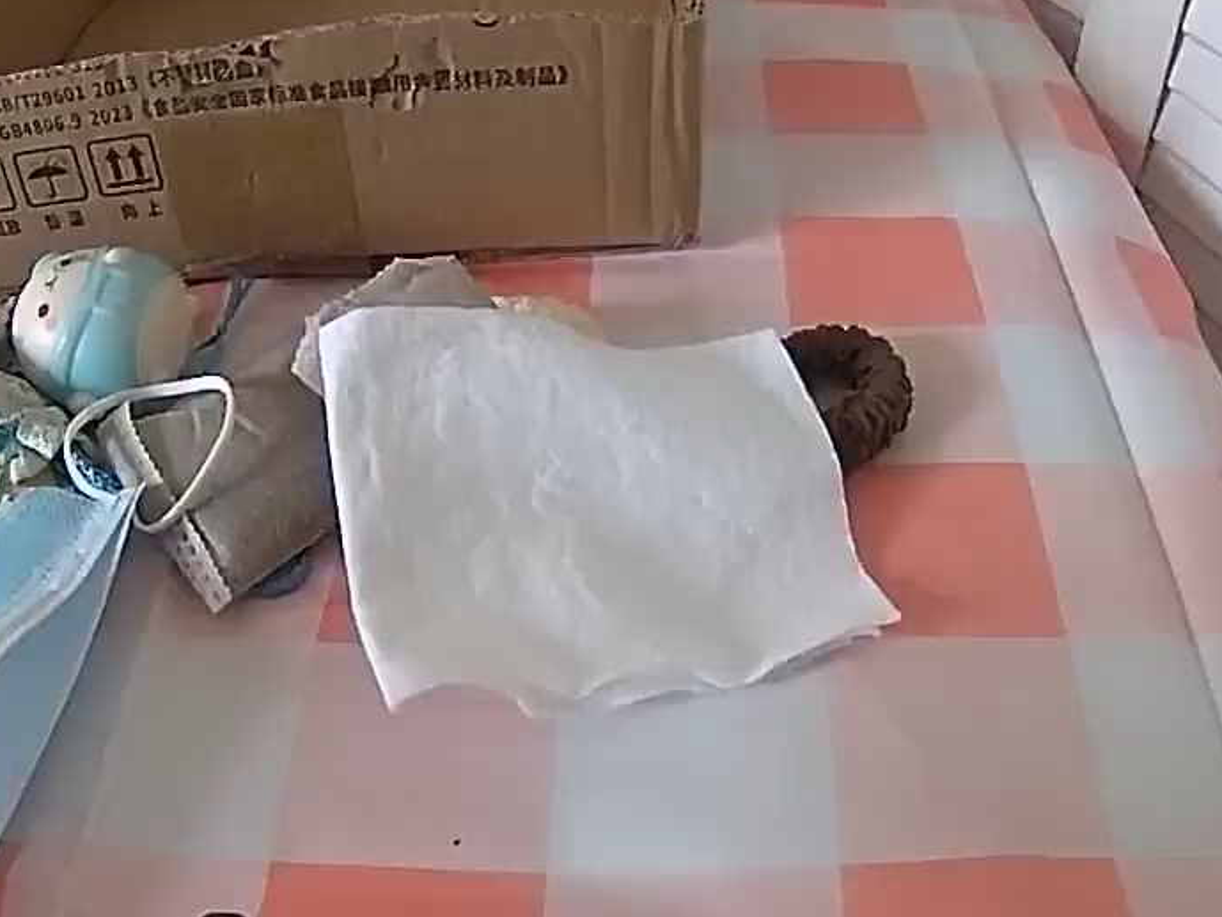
Prompt: in this photo, which way does the white tissue have to slide to end up at the cardboard box at column 305, row 48: right or left?
Response: Left

Prompt: In this photo, which way must the cardboard box at column 305, row 48 travel vertically to reach the white tissue: up or down?
Response: Down

Prompt: In terms of width, is the white tissue larger than 2 inches? (Y/N)
Response: Y

